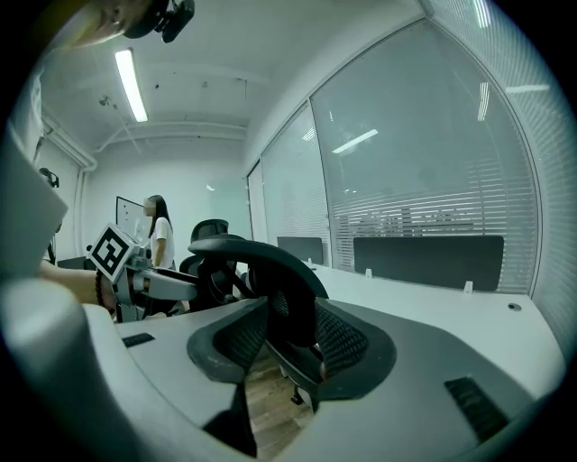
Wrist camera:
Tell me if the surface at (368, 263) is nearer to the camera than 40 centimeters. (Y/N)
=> N
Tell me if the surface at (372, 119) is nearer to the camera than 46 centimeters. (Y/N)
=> N
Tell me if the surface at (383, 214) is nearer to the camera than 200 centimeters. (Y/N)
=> Y
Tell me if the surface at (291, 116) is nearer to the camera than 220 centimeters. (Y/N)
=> Y
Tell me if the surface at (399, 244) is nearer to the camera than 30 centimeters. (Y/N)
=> N
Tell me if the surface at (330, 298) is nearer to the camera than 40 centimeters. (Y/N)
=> N
